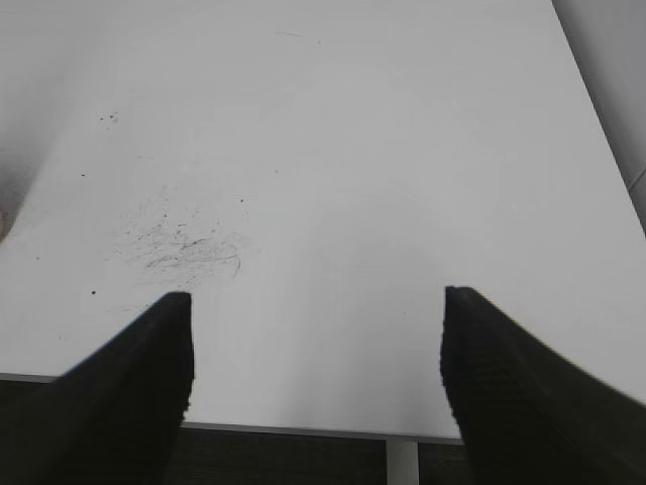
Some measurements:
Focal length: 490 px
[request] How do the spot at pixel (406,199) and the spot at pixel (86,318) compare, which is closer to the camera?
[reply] spot at pixel (86,318)
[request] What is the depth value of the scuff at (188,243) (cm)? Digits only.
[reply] 40.2
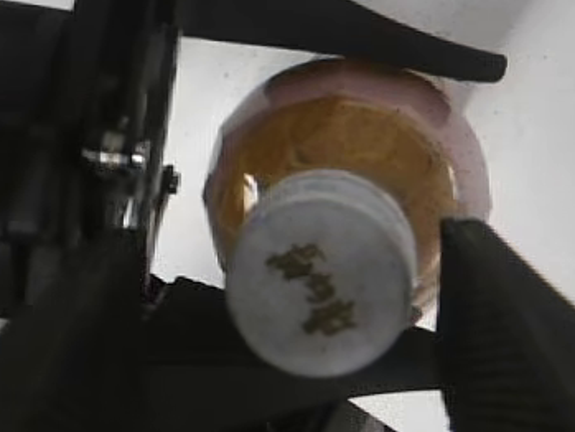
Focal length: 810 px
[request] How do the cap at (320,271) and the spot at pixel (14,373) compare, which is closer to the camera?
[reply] spot at pixel (14,373)
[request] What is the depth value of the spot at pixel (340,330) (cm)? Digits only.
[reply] 12.6
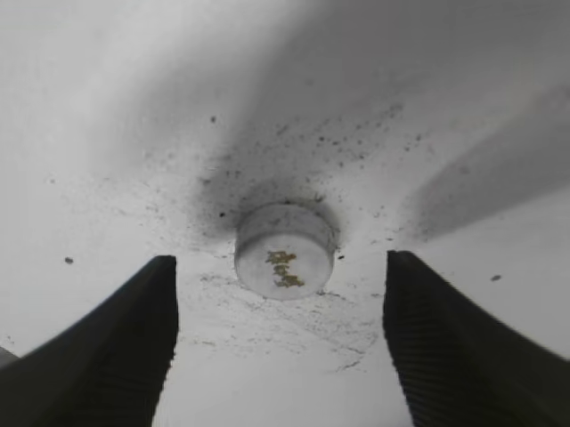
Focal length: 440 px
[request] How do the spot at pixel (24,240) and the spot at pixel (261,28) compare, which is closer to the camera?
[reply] spot at pixel (261,28)
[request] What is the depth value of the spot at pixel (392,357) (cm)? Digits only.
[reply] 11.4
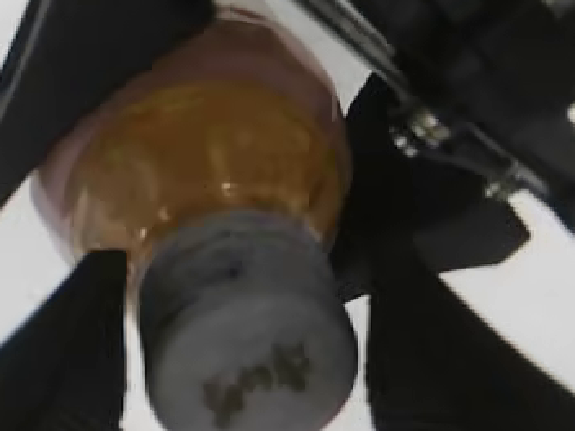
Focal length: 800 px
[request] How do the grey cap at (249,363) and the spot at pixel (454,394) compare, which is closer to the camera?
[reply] spot at pixel (454,394)
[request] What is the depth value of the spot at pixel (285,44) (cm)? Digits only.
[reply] 14.9
